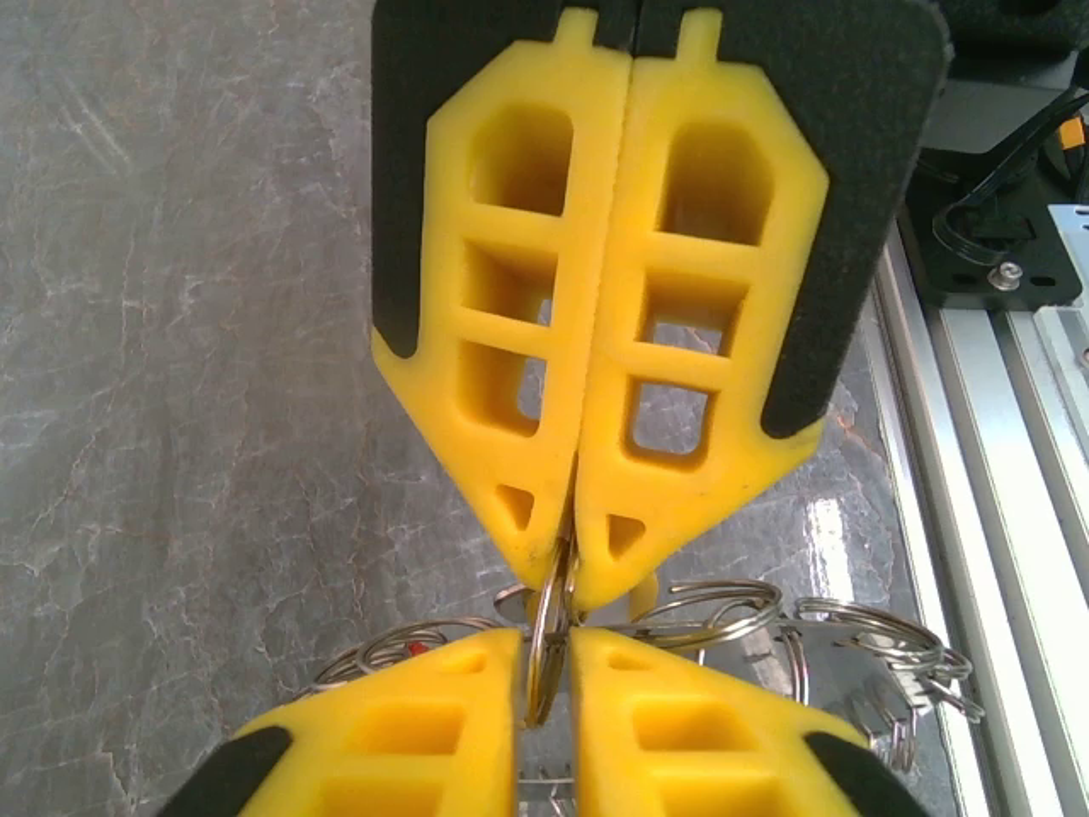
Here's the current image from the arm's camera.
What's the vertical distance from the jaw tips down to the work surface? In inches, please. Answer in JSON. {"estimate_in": 6.0}
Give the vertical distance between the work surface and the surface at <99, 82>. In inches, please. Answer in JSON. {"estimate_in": 0.0}
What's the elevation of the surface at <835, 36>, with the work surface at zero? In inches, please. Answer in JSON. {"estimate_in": 8.5}
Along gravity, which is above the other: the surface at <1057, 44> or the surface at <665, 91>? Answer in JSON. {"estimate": "surface at <665, 91>"}
